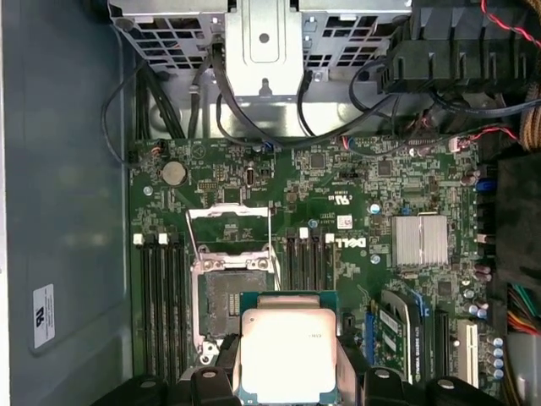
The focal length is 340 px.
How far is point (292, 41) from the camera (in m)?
0.208
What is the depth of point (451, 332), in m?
0.292
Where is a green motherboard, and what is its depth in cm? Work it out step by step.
Pixel: (335, 202)
Edge pixels: (131, 261), (471, 269)
Apparent size = sqrt((471 - 131)**2 + (269 - 261)**2) = 340 px
Physical size ~ 29.7 cm
Distance from the camera = focal length * physical size / apparent size = 340 * 29.7 / 340 = 29.7 cm
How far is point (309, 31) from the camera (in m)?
0.234
